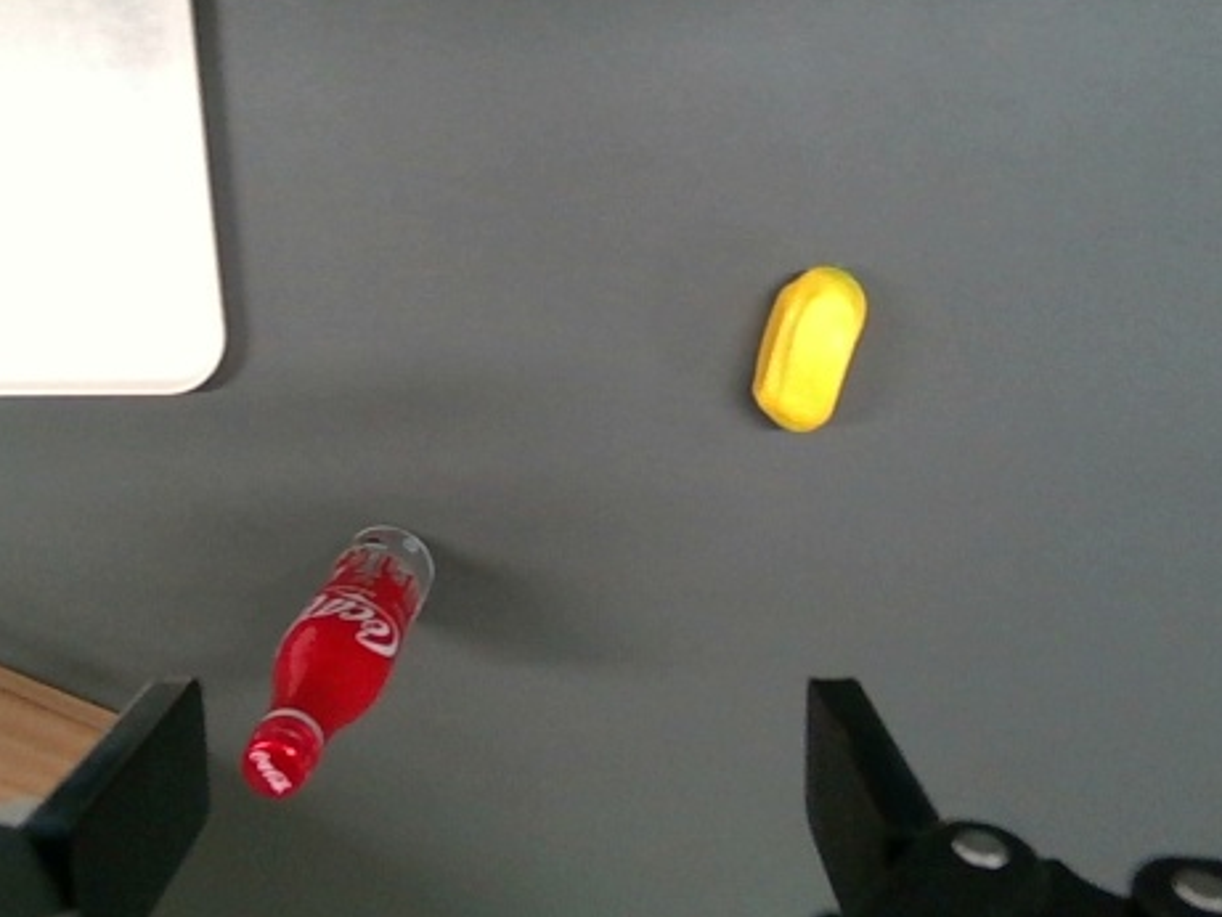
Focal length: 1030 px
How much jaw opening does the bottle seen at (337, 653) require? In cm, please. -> Around 5.0 centimeters, I'd say.
